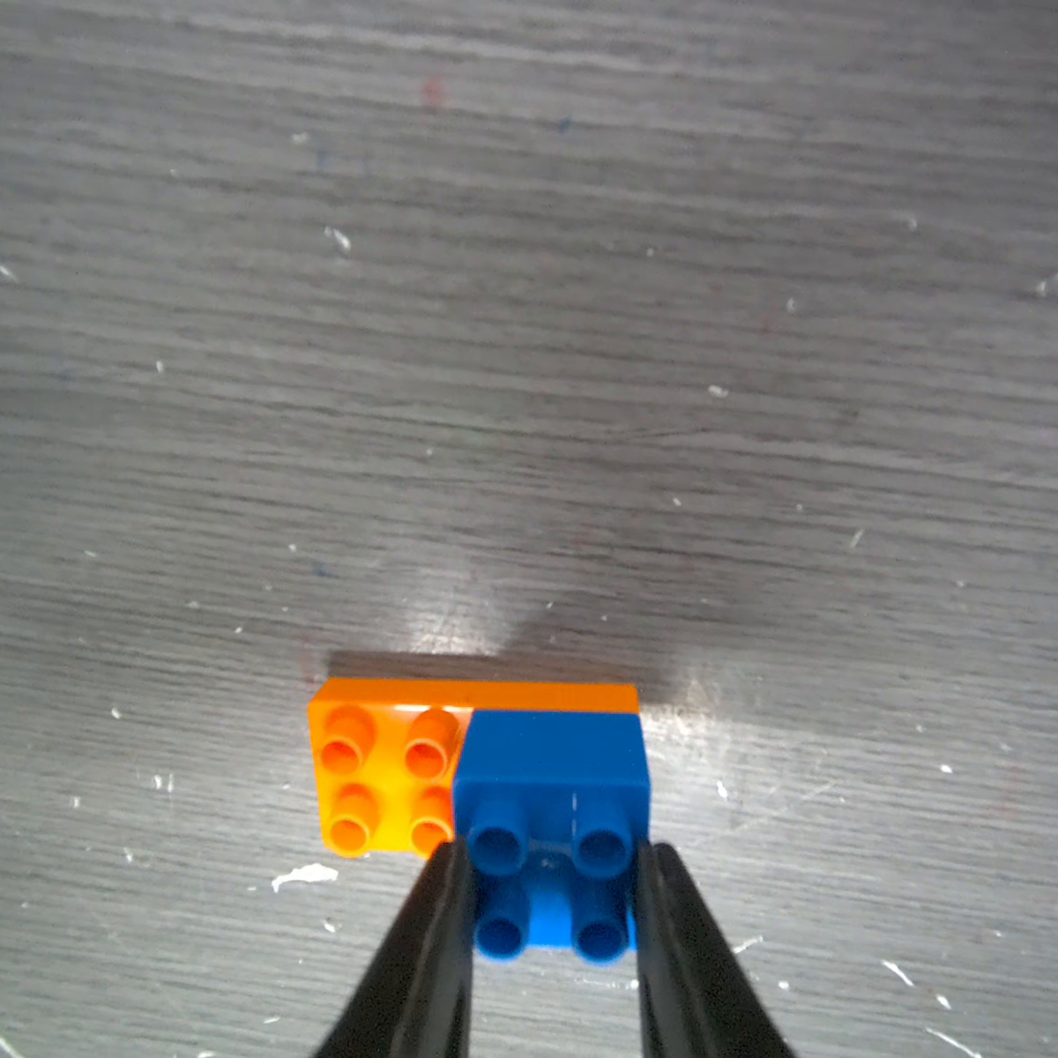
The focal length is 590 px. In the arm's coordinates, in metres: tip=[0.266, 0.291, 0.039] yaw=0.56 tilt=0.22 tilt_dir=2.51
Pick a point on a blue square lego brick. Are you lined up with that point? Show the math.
Blue square lego brick: pixel (554, 777)
Going straight down, the gripper lands at: (581, 869)
Gap right in the image ≈ -0.004 m
Gap up in the image ≈ 0.017 m
Image right, in the arm's axes = (cos(yaw), sin(yaw)) = (cos(0.56), sin(0.56)) = (0.847, 0.531)
Image up, in the arm's axes = (-sin(yaw), cos(yaw)) = (-0.531, 0.847)
Move = gap right * image right + gap up * image up = -0.004 * (0.847, 0.531) + 0.017 * (-0.531, 0.847) = (-0.012, 0.012) m
Target = tip + move = (0.266, 0.291) + (-0.012, 0.012) = (0.254, 0.303) m
Length of the move = sqrt((-0.012)^2 + 0.012^2) = 0.017 m
Lined up (within 0.02 m)? 0.017 < 0.02, so yes
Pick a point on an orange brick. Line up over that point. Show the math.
Orange brick: pixel (389, 729)
Going straight down, the gripper lands at: (581, 869)
Gap right in the image ≈ -0.039 m
Gap up in the image ≈ 0.010 m
Image right, in the arm's axes = (cos(yaw), sin(yaw)) = (cos(0.56), sin(0.56)) = (0.847, 0.531)
Image up, in the arm's axes = (-sin(yaw), cos(yaw)) = (-0.531, 0.847)
Move = gap right * image right + gap up * image up = -0.039 * (0.847, 0.531) + 0.010 * (-0.531, 0.847) = (-0.038, -0.012) m
Target = tip + move = (0.266, 0.291) + (-0.038, -0.012) = (0.228, 0.279) m
Length of the move = sqrt((-0.038)^2 + (-0.012)^2) = 0.040 m
Already lined up (within 0.02 m)? 0.040 >= 0.02, so no
